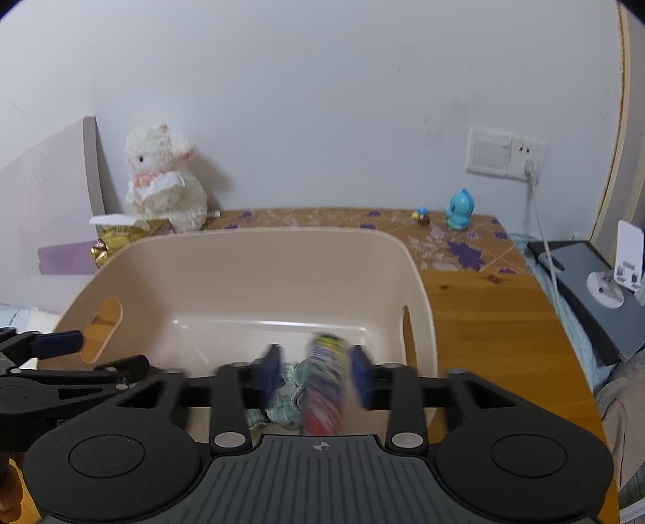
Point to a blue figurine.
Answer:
(458, 210)
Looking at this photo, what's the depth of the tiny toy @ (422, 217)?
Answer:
0.510 metres
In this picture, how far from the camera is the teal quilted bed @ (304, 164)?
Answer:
Not in this picture
